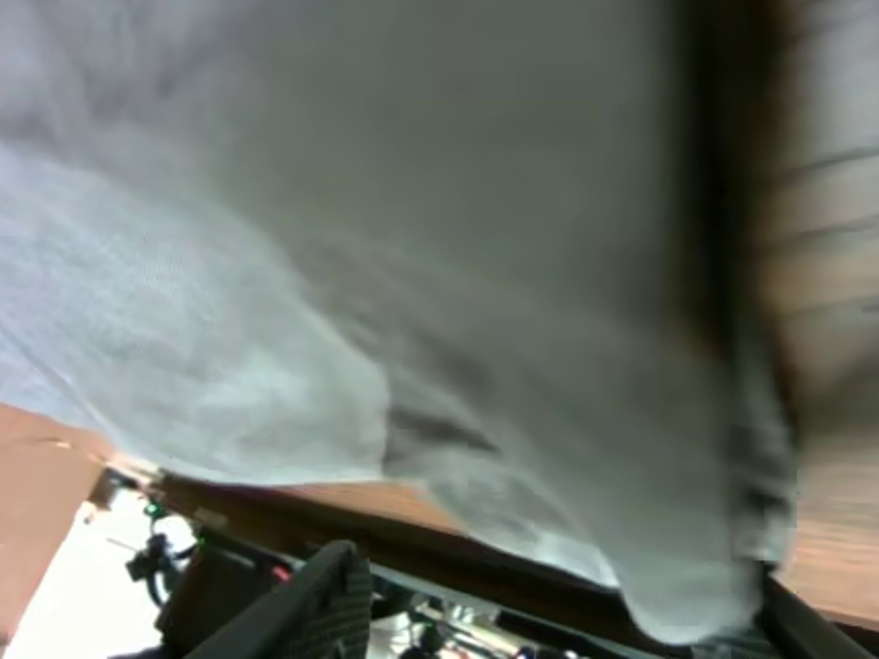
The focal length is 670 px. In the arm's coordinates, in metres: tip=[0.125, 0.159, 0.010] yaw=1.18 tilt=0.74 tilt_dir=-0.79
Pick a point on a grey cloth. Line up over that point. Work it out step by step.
Grey cloth: pixel (280, 208)
Going straight down, the gripper lands at: (576, 435)
Gap right in the picture: about -0.036 m
Gap up in the picture: about 0.041 m
Picture right, in the arm's axes = (cos(yaw), sin(yaw)) = (cos(1.18), sin(1.18)) = (0.381, 0.925)
Picture up, in the arm's axes = (-sin(yaw), cos(yaw)) = (-0.925, 0.381)
Move = gap right * picture right + gap up * picture up = -0.036 * (0.381, 0.925) + 0.041 * (-0.925, 0.381) = (-0.052, -0.018) m
Goal = tip + move = (0.125, 0.159) + (-0.052, -0.018) = (0.073, 0.141) m
Distance to move = sqrt((-0.052)^2 + (-0.018)^2) = 0.055 m
Already lined up (within 0.02 m)? 0.055 >= 0.02, so no
